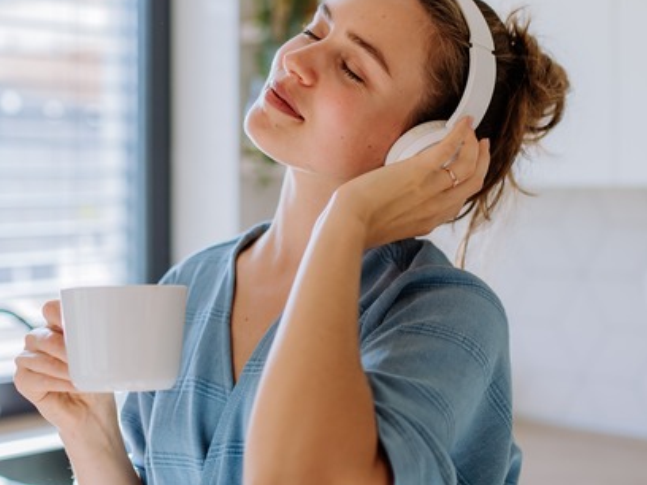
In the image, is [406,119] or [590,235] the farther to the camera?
[590,235]

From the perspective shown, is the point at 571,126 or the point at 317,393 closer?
the point at 317,393

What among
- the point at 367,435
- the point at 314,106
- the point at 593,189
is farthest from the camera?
the point at 593,189

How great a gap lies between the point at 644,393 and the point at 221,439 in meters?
1.66

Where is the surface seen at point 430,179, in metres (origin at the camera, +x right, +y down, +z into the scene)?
(0.09, -0.05, 1.01)

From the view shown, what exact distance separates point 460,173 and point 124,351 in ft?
1.08

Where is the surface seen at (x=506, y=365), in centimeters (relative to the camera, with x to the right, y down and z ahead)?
(16, 11, 103)

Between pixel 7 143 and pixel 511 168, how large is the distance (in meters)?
1.72

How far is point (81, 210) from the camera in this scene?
286cm

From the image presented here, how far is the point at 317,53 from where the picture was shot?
110cm

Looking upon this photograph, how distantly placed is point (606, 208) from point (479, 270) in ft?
4.25

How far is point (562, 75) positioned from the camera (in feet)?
4.11

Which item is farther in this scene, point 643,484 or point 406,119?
point 643,484

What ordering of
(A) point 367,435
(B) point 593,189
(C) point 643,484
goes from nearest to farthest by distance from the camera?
1. (A) point 367,435
2. (C) point 643,484
3. (B) point 593,189

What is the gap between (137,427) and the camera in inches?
48.7

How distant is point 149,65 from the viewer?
9.78ft

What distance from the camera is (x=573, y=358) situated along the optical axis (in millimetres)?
2635

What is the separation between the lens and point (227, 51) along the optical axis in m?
2.90

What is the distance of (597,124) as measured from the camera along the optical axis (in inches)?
85.9

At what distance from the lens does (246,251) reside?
4.12 ft

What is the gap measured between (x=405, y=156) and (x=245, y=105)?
186 centimetres

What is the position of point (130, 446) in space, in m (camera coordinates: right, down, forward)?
(-0.20, 0.22, 1.24)

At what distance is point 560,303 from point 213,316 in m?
1.60
